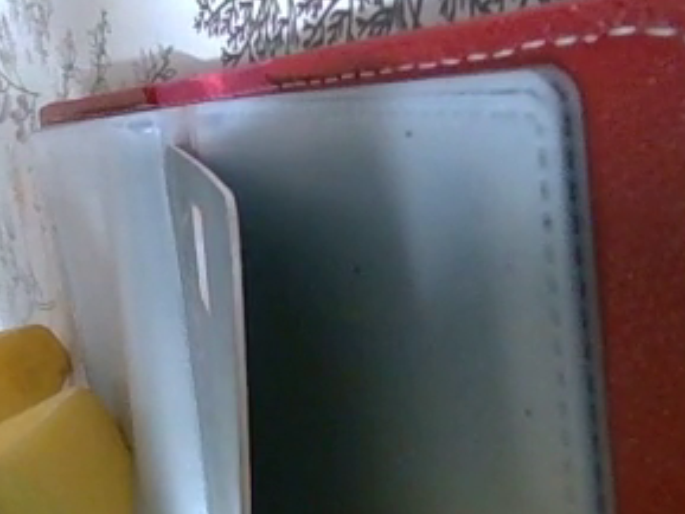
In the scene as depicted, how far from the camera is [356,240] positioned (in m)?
0.085

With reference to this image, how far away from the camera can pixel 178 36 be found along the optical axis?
0.131m

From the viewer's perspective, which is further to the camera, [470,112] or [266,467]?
[266,467]

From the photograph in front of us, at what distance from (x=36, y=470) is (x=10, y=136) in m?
0.150

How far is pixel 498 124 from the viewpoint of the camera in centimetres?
6.6

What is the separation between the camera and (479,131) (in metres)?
0.068

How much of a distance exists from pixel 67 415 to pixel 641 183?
117 mm

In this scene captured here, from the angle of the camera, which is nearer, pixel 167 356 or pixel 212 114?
pixel 212 114

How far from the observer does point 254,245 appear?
104 millimetres

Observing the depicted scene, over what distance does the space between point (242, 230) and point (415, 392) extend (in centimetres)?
3.3

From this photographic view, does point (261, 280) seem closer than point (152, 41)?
Yes

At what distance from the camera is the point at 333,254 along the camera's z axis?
0.294 feet

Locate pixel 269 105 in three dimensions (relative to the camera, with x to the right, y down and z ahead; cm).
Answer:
(-0.8, -1.6, 9.4)

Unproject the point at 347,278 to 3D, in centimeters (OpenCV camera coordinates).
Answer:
(0.0, 0.2, 8.8)

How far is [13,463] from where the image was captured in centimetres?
13.5

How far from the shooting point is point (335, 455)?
0.098 meters

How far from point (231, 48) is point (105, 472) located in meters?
0.075

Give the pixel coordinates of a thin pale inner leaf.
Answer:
[209, 342]
